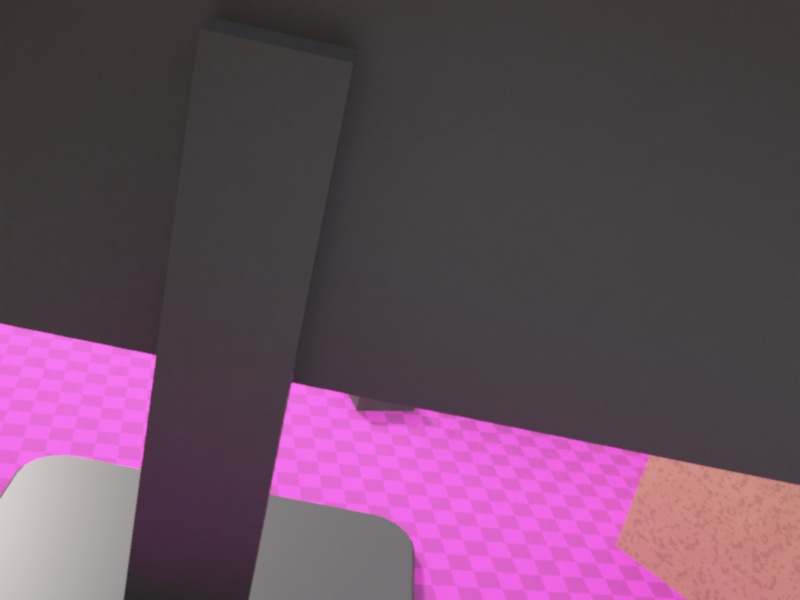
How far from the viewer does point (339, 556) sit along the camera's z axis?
0.531 m

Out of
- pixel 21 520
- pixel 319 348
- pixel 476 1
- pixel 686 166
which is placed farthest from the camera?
pixel 21 520

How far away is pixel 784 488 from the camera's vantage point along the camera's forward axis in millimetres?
525

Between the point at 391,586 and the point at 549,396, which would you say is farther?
the point at 391,586

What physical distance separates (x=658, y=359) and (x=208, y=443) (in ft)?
0.636

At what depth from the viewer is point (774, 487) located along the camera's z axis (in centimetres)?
52.9

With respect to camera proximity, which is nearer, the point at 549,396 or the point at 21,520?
the point at 549,396

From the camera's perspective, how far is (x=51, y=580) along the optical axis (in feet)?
1.545

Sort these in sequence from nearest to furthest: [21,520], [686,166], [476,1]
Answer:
[476,1] < [686,166] < [21,520]

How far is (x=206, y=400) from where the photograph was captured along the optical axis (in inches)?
16.22

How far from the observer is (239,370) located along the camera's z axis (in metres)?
0.406

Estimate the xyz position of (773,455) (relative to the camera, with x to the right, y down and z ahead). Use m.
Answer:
(0.166, 0.069, 0.447)

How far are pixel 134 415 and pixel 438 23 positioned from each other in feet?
1.166

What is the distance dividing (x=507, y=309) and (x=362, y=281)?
6.2 cm

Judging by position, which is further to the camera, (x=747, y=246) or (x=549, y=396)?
(x=549, y=396)

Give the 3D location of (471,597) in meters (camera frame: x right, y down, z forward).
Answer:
(0.038, 0.160, 0.540)

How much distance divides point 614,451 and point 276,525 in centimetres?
27.9

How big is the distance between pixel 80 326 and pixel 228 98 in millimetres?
132

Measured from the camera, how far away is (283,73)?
0.356 meters

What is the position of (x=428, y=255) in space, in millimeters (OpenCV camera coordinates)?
(12, -18, 412)

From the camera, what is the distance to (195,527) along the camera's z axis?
17.25 inches

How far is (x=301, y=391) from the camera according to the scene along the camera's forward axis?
2.282ft
